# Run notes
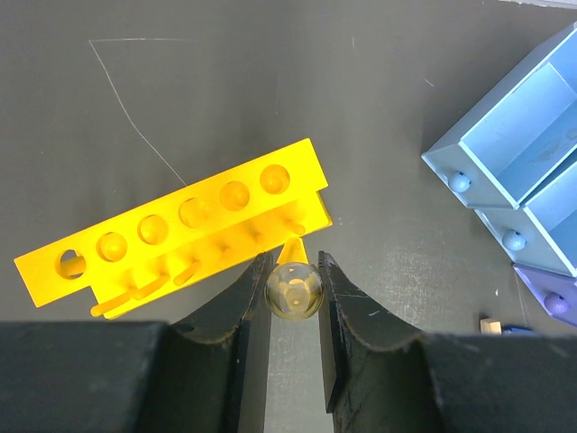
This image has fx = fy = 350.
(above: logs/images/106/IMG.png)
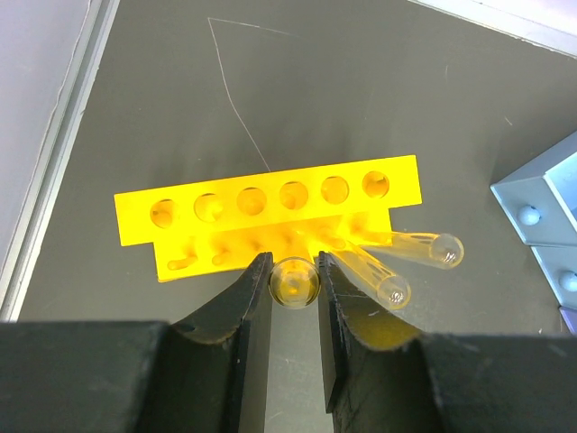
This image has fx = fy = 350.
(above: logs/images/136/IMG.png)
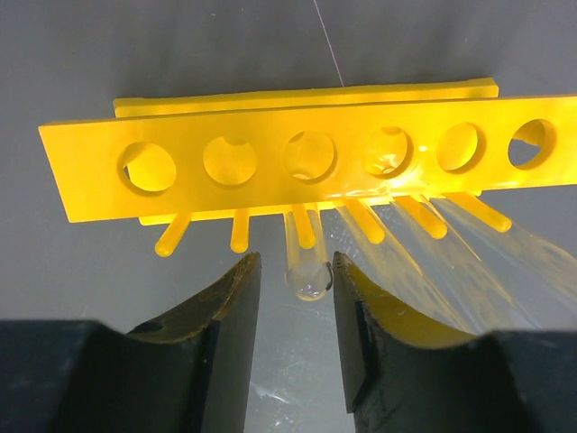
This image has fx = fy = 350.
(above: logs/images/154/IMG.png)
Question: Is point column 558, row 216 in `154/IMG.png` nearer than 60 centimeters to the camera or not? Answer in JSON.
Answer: {"result": true}

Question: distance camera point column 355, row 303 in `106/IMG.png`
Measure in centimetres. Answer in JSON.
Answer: {"result_cm": 9.1}

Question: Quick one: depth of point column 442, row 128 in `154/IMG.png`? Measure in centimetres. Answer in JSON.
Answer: {"result_cm": 14.1}

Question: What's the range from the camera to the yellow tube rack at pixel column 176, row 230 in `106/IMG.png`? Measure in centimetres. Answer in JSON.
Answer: {"result_cm": 25.6}

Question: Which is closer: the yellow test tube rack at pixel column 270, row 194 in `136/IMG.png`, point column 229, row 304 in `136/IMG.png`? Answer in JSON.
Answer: {"result": "point column 229, row 304 in `136/IMG.png`"}

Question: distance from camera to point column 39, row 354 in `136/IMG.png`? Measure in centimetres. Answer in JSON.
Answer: {"result_cm": 3.3}

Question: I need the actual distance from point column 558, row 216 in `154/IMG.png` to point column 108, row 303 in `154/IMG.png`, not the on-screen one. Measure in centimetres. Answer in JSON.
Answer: {"result_cm": 35.0}

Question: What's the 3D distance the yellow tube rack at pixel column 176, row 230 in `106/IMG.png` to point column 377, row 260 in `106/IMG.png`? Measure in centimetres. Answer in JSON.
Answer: {"result_cm": 20.1}

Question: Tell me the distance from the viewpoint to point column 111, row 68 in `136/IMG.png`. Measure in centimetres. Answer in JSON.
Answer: {"result_cm": 34.7}

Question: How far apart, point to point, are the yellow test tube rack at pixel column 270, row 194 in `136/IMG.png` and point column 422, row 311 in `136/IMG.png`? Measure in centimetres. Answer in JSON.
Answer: {"result_cm": 21.3}

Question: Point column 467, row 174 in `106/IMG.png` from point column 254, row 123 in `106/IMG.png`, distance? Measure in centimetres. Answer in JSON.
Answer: {"result_cm": 20.3}

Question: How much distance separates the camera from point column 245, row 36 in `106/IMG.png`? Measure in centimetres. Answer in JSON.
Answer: {"result_cm": 34.3}

